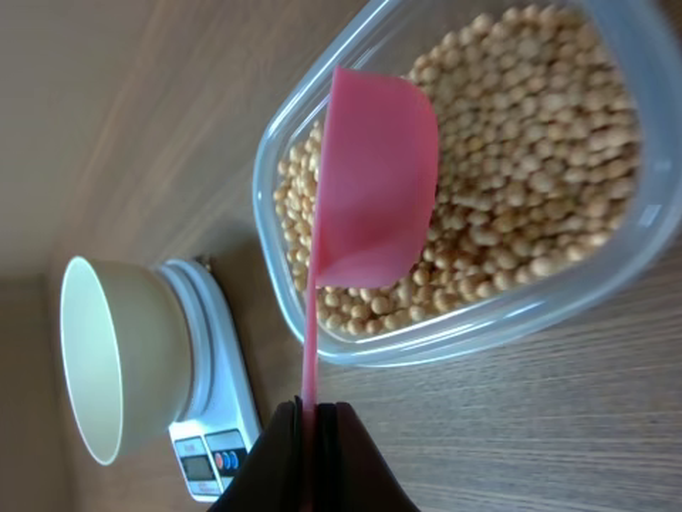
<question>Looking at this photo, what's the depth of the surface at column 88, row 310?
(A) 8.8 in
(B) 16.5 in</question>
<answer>B</answer>
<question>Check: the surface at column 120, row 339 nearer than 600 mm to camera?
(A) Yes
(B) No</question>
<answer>A</answer>
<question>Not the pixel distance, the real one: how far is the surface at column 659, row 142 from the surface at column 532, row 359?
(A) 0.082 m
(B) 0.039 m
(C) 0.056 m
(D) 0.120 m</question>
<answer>D</answer>
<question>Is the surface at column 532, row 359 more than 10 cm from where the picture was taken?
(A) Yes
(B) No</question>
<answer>A</answer>
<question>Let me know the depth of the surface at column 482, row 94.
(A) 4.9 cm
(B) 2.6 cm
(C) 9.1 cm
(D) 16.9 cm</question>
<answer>D</answer>
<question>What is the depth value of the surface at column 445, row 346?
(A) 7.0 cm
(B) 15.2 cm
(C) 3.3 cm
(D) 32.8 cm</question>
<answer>B</answer>
